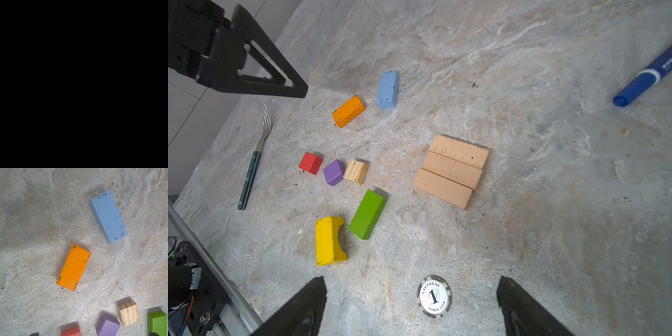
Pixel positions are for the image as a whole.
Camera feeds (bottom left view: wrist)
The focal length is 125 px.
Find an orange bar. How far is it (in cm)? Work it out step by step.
Position in the image: (73, 267)
Edge pixels: (65, 287), (82, 248)
Apparent size = √((82 − 65)² + (287 − 248)²) = 43 px
Actual size ≈ 5.7 cm
Distance from the camera = focal length × actual size / apparent size = 125 × 5.7 / 43 = 16.6 cm
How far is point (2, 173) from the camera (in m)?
0.152
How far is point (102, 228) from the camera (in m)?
0.177
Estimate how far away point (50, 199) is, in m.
0.166
